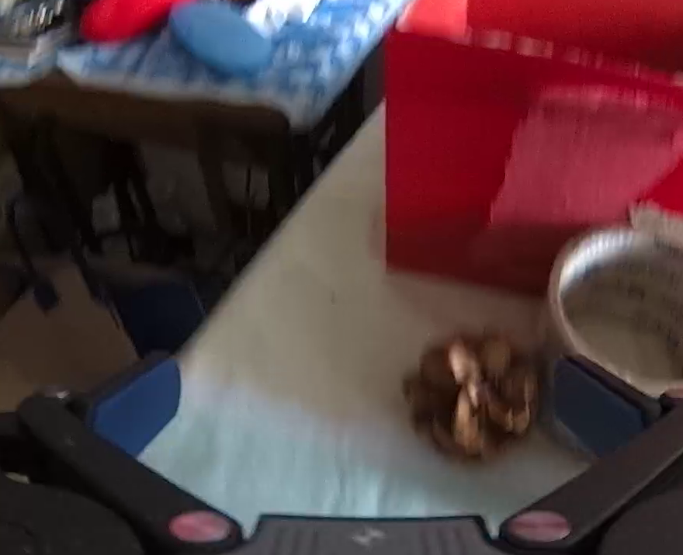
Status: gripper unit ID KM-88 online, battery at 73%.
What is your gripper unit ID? It's KM-88.
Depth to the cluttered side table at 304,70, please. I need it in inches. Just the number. 18.3
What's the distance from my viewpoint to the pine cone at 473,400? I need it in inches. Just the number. 8.0
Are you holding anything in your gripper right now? No, my gripper is open and doesn't appear to be holding anything.
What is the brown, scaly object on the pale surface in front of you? It looks like a pine cone.
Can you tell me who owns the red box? I can't tell who owns the red box from the photo.
